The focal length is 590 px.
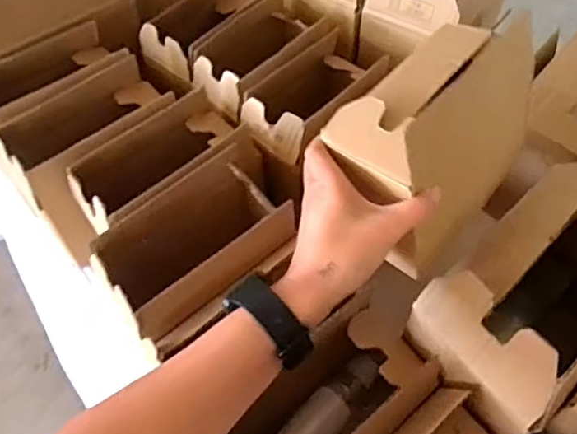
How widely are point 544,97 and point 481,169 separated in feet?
0.714

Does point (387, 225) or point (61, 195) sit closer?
point (387, 225)

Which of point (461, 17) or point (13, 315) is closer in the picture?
point (461, 17)

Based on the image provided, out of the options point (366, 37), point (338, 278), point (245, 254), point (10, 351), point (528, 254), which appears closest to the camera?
point (338, 278)

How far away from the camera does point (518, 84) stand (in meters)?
0.469

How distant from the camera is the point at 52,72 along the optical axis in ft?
2.407

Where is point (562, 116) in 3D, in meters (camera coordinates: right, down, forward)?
(0.299, -0.110, 0.614)

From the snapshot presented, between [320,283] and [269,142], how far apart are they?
0.300m

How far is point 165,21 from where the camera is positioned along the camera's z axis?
73.4cm

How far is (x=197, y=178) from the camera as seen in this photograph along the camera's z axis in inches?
23.05

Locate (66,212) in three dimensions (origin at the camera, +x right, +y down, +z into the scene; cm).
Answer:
(-22.7, -0.6, 62.8)

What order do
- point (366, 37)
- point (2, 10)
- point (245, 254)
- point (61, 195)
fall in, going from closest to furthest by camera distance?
1. point (245, 254)
2. point (61, 195)
3. point (2, 10)
4. point (366, 37)

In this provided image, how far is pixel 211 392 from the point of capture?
34.1cm

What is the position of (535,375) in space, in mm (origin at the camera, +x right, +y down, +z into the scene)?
(175, 111, 408)

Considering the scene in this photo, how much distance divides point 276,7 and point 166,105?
0.793 feet

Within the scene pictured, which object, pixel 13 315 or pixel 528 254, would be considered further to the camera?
pixel 13 315

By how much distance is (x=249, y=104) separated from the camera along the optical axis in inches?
25.22

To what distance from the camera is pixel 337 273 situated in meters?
0.382

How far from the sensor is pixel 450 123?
1.442 feet

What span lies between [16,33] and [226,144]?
0.309m

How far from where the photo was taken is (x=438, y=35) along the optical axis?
0.521m

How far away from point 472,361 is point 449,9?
42.2 centimetres

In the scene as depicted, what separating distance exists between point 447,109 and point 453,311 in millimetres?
155
